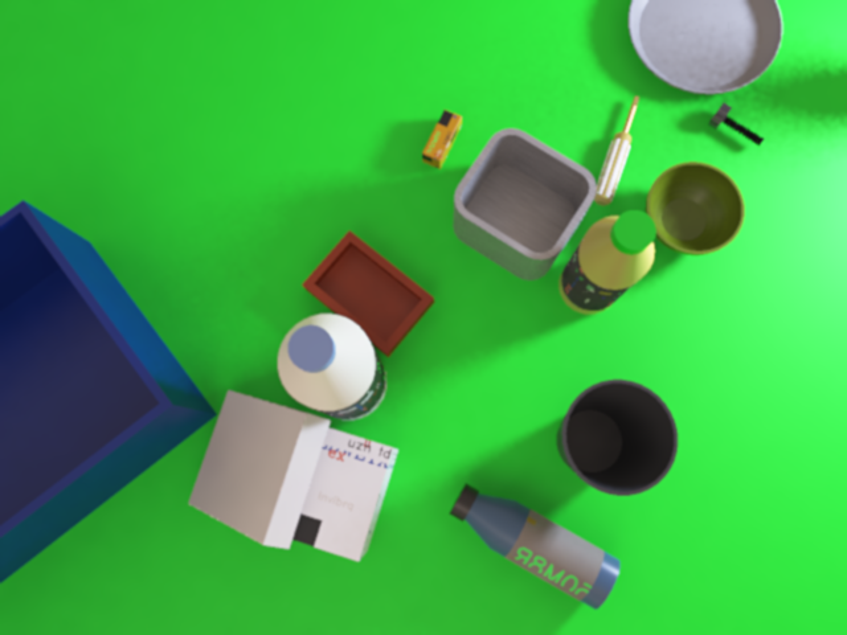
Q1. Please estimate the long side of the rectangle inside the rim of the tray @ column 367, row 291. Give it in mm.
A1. 86 millimeters

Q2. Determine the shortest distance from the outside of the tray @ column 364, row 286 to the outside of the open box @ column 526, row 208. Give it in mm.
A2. 62 millimeters

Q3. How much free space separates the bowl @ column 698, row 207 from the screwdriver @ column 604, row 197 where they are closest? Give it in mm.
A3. 32 millimeters

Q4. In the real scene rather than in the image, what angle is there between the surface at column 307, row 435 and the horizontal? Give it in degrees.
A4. 47 degrees

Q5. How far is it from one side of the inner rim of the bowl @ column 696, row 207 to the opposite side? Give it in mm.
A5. 82 millimeters

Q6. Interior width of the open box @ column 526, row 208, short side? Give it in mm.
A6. 83 millimeters

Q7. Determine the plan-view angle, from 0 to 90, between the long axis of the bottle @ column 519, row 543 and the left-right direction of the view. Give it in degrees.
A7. 29 degrees

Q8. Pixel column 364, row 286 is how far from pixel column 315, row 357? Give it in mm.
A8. 222 millimeters

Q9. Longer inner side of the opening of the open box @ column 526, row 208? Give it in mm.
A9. 92 millimeters

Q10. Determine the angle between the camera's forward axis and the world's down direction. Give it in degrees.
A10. 11 degrees

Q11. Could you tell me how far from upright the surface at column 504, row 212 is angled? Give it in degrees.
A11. 90 degrees

